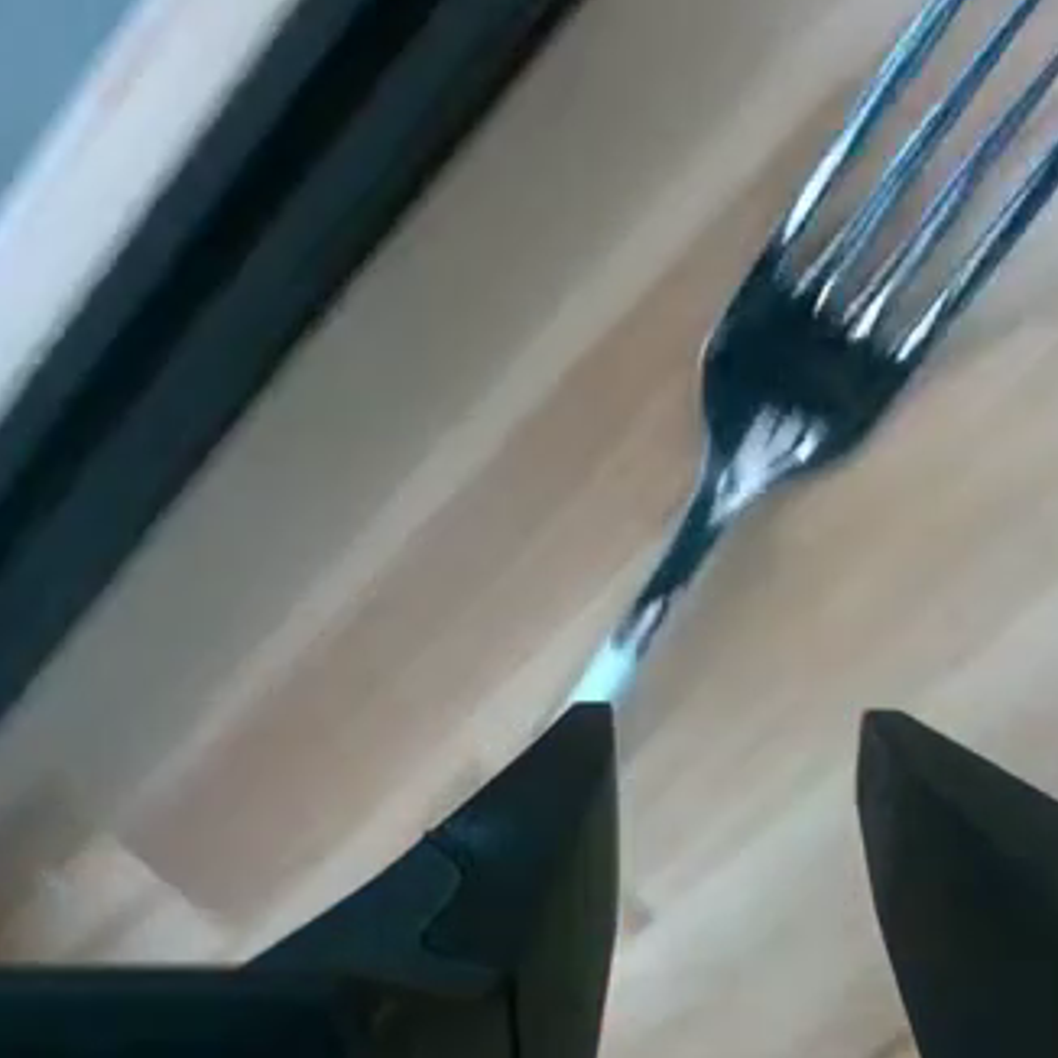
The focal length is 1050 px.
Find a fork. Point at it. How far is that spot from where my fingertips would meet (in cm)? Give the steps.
Where the fingertips would meet: at (742, 753), depth ≈ 11.0 cm
Fork: at (819, 342), depth ≈ 13.8 cm
Forward = object depth - fingertip depth = 13.8 - 11.0 = 2.8 cm
Right of the fingertips ≈ 1.3 cm
Down from the fingertips ≈ -4.9 cm
Total distance = √(forward² + right² + down²) = √(2.8² + 1.3² + (-4.9)²) = 5.8 cm
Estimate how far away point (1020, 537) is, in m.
0.143
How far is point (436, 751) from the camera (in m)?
0.162
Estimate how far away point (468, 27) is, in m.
0.121
